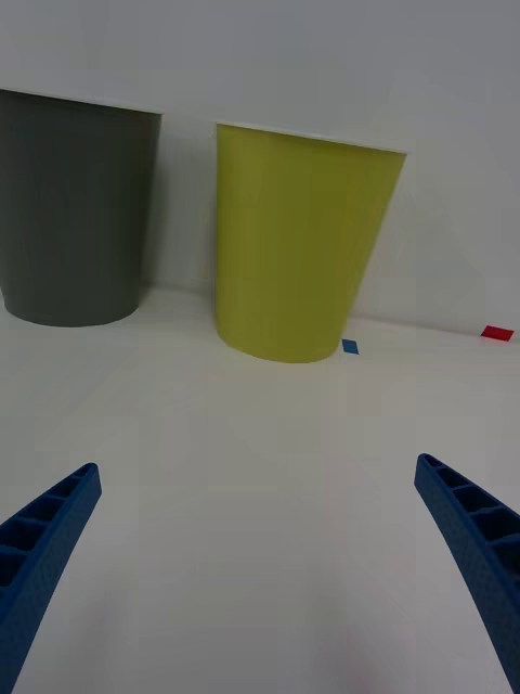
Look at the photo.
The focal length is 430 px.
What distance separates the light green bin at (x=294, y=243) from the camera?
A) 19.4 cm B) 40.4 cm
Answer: B) 40.4 cm
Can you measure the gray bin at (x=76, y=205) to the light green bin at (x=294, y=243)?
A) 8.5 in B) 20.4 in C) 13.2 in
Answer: A) 8.5 in
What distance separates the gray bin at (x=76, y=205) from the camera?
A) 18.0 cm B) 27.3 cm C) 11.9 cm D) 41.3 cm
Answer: D) 41.3 cm
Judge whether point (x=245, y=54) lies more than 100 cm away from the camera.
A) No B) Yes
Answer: A) No
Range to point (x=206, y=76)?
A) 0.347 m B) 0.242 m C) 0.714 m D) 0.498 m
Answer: D) 0.498 m
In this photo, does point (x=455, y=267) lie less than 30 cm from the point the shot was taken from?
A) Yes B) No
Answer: B) No
